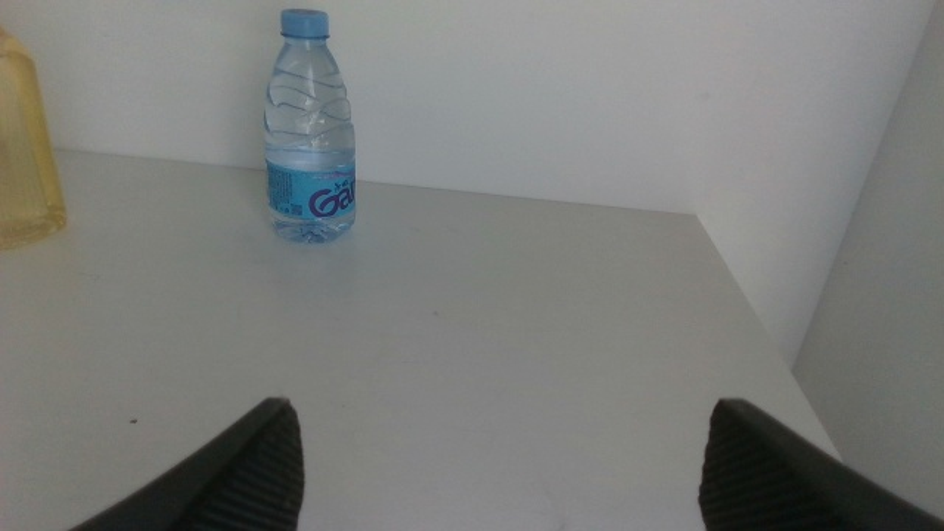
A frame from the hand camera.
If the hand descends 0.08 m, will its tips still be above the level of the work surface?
Yes
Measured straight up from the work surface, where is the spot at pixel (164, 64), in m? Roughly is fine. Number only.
0.10
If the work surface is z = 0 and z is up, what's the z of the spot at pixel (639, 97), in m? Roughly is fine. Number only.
0.11
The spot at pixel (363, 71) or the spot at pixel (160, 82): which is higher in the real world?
spot at pixel (363, 71)
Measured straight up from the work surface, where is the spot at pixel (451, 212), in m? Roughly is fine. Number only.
0.00
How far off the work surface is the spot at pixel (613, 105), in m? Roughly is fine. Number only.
0.10
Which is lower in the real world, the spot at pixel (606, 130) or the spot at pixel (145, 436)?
spot at pixel (145, 436)
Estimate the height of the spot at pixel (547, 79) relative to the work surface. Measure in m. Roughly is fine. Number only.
0.12
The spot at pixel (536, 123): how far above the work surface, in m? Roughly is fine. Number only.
0.08
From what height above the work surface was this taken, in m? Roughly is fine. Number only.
0.23
